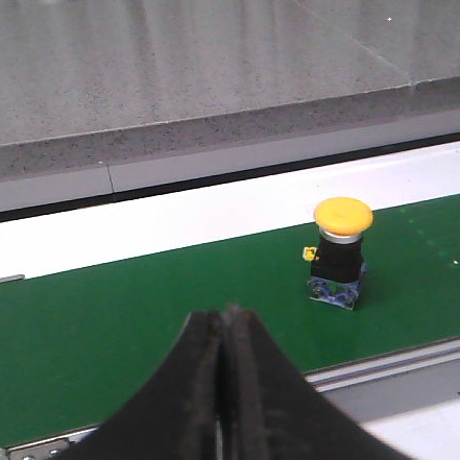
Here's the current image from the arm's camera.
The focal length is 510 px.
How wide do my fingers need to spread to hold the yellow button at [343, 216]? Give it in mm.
Looks like 35 millimeters.
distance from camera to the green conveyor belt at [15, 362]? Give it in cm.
That's 34.7 centimeters.
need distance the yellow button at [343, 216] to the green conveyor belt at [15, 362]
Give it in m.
About 0.238 meters, straight-line.
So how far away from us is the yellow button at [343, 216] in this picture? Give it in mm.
That's 324 millimeters.
